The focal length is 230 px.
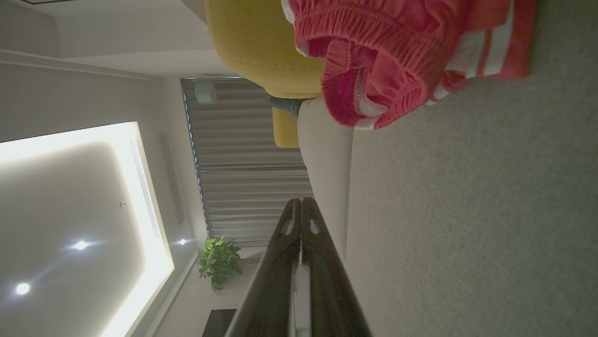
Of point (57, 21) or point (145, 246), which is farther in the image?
point (145, 246)

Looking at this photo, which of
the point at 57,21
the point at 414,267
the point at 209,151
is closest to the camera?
the point at 414,267

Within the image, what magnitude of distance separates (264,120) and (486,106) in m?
3.84

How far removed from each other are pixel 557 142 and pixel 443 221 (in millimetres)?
86

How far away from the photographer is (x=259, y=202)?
166.34 inches

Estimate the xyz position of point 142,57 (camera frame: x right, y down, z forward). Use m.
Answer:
(-1.273, -1.048, 1.808)

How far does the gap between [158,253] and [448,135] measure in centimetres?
374.4

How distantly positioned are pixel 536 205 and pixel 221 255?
155.06 inches

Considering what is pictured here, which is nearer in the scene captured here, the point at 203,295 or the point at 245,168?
the point at 203,295

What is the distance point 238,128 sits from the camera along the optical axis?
3794 millimetres

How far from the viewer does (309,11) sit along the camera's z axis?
0.494 feet

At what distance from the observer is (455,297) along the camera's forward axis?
6.37 inches

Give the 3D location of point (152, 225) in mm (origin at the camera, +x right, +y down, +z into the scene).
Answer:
(-1974, 519, 3039)

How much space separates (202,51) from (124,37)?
0.55 m

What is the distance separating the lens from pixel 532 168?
10.8cm

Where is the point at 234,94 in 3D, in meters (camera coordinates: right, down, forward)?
(-1.025, -1.464, 3.618)

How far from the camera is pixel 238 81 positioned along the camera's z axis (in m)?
3.53

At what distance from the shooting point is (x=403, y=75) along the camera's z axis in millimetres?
143

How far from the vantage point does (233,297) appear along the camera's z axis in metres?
3.29

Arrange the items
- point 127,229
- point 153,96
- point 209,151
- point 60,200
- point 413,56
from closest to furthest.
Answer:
point 413,56
point 60,200
point 127,229
point 153,96
point 209,151

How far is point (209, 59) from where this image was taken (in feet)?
6.58

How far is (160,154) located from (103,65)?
153.2 cm

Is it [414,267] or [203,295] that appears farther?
[203,295]
